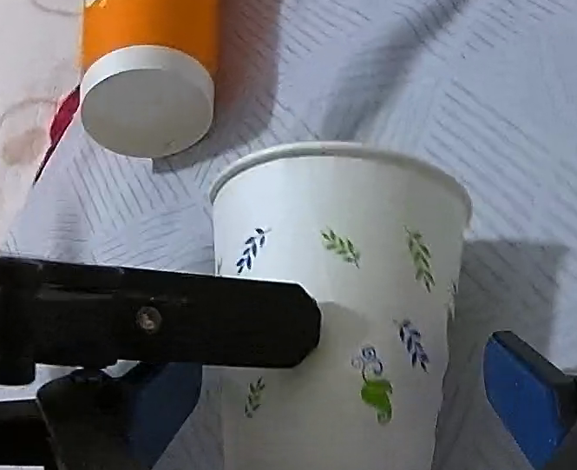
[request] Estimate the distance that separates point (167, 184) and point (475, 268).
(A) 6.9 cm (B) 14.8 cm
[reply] (B) 14.8 cm
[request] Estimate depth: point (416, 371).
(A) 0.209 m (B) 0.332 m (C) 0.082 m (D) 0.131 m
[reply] (D) 0.131 m
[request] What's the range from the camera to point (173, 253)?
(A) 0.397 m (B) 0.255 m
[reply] (B) 0.255 m
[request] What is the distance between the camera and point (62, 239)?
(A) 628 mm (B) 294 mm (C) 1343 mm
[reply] (B) 294 mm
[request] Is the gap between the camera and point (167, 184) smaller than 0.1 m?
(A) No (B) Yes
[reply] (A) No
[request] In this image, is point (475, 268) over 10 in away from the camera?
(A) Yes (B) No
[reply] (B) No
